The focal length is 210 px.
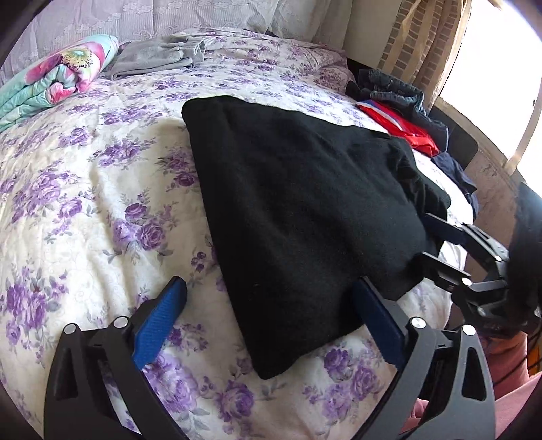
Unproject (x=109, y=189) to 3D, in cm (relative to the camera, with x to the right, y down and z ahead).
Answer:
(-11.9, -2.5, 12.0)

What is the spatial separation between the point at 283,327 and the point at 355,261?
5.7 centimetres

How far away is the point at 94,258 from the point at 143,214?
45 mm

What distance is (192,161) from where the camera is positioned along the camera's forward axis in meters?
0.165

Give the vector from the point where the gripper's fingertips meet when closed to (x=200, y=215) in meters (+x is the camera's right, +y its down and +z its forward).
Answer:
(-0.044, -0.040, 0.001)

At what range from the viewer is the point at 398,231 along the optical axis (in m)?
0.137

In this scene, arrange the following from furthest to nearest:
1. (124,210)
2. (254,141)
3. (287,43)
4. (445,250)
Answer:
(287,43) → (445,250) → (254,141) → (124,210)

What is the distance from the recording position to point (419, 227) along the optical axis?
0.153 meters

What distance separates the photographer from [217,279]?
0.106 meters

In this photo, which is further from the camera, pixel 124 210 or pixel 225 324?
pixel 124 210

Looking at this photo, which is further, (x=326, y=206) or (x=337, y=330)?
(x=326, y=206)

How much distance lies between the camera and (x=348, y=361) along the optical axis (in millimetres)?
86

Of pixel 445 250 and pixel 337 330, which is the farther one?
pixel 445 250

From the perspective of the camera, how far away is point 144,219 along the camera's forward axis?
116 mm

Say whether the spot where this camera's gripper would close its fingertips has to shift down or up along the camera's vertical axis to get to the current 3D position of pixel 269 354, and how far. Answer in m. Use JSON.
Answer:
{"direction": "down", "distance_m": 0.023}

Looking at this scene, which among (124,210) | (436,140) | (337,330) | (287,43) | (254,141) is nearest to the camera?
(337,330)

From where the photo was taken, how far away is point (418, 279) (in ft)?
0.410

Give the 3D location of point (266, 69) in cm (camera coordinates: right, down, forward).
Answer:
(-0.8, -48.2, 52.5)

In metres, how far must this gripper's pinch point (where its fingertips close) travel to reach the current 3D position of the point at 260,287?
0.039

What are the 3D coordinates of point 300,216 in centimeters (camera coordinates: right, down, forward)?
(1.8, -0.4, 11.7)

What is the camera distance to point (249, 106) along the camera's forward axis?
0.174 metres

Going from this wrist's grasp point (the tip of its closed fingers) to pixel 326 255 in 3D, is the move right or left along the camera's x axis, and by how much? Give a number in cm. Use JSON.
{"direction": "right", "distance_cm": 3.1}

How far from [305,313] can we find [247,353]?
0.108 feet

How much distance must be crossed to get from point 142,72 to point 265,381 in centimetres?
58.4

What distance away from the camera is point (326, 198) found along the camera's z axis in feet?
0.415

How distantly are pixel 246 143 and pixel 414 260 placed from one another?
0.502 feet

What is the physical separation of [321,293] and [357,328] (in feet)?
0.108
